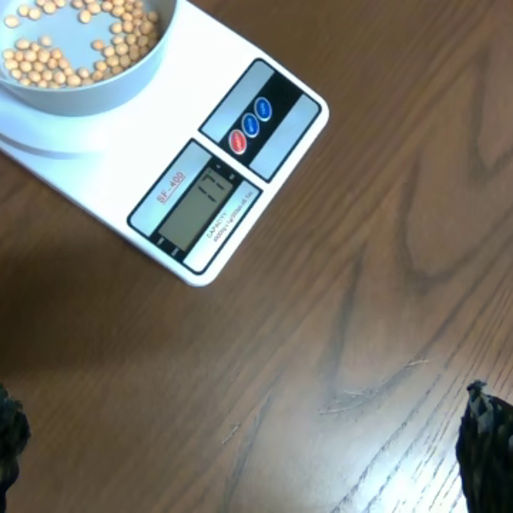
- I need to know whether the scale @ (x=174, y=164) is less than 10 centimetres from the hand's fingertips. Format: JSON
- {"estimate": false}
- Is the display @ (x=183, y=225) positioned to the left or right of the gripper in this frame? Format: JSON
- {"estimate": "left"}
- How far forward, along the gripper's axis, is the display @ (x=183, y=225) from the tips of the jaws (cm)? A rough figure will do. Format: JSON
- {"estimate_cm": 19}
